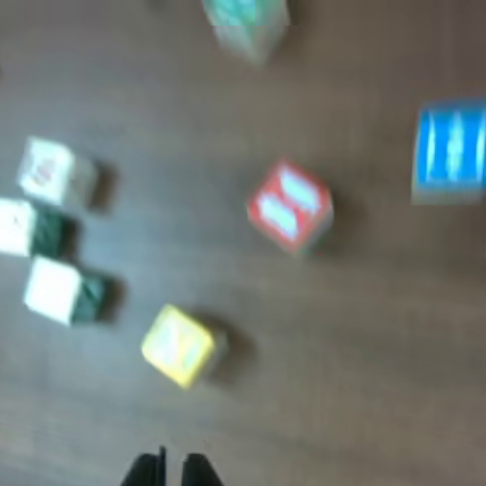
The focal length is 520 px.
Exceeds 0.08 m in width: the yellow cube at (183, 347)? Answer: No.
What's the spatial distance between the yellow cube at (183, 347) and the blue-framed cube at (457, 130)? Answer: As the crow flies, the yellow cube at (183, 347) to the blue-framed cube at (457, 130) is 0.161 m.
